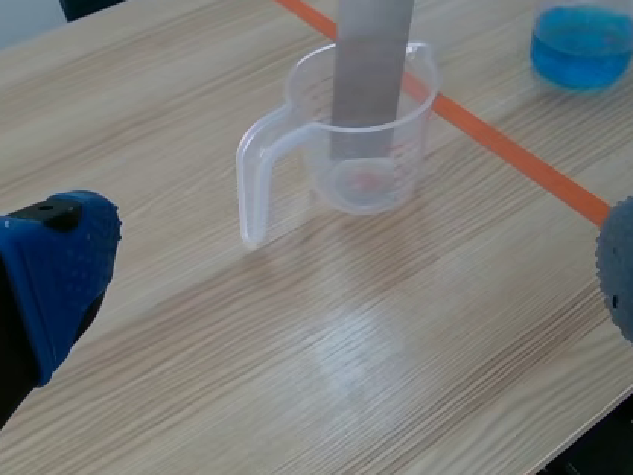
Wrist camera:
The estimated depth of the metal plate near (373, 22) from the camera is 13.1 in.
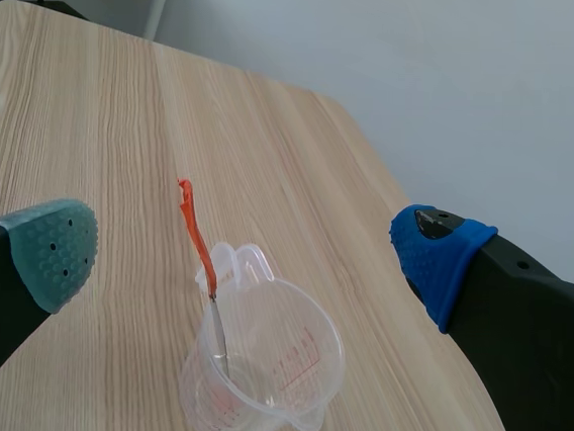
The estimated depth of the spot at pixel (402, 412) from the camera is 13.9 in.
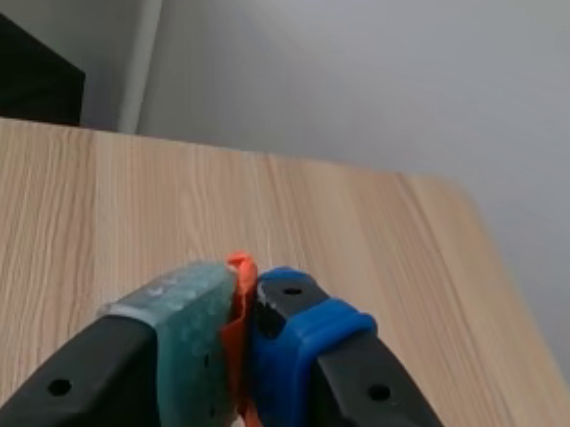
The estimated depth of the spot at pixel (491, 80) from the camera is 40.2 in.
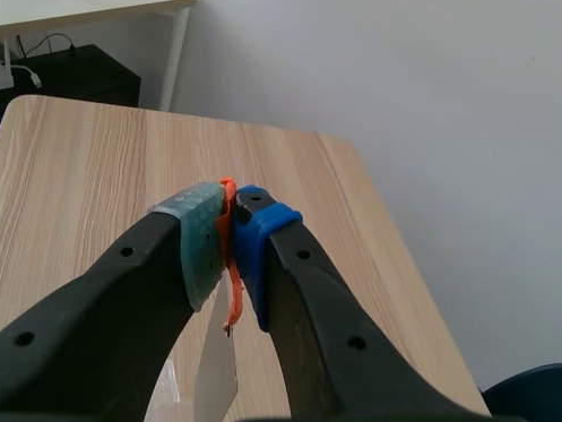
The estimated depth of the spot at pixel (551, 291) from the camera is 39.1 in.
